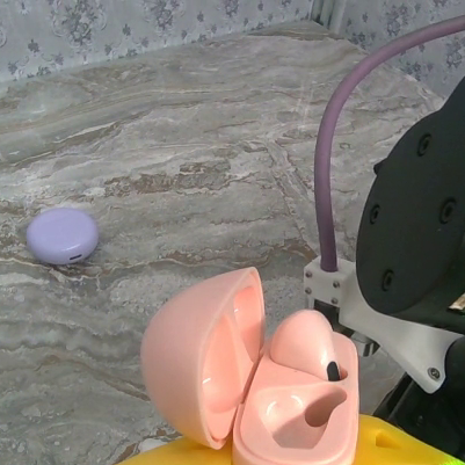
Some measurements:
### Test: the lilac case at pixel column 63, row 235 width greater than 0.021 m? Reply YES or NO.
YES

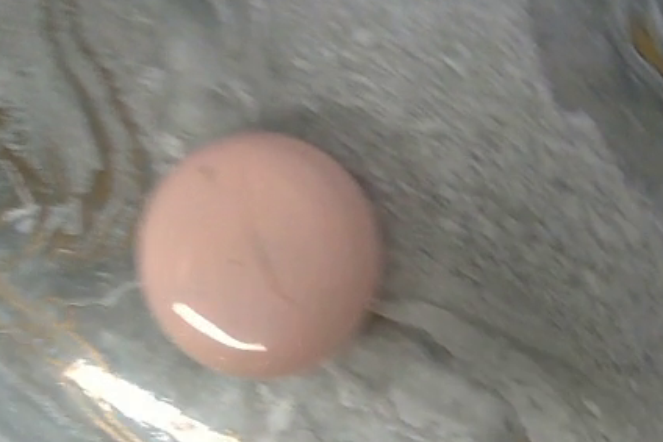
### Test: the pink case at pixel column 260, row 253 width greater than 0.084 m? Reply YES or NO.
NO

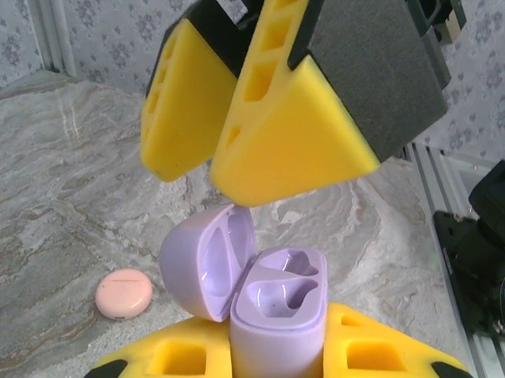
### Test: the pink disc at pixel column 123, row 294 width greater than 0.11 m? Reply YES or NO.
NO

